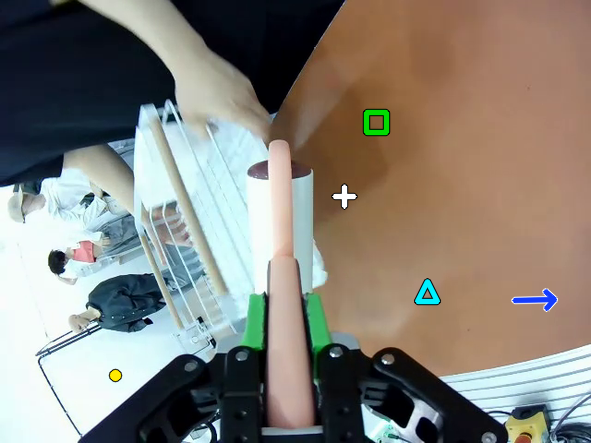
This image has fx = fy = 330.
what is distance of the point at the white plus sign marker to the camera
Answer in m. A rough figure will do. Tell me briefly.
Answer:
Looks like 0.60 m.
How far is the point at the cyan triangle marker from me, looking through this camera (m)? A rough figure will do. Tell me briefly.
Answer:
Roughly 0.52 m.
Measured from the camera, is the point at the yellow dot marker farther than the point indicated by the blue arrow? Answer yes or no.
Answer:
yes
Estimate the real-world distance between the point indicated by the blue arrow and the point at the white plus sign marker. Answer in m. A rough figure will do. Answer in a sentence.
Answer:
It's about 0.39 m.
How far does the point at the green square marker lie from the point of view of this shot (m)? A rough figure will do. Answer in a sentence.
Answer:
The camera is 0.48 m from the point at the green square marker.
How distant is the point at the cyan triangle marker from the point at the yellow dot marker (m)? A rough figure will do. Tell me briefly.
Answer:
approx 3.35 m
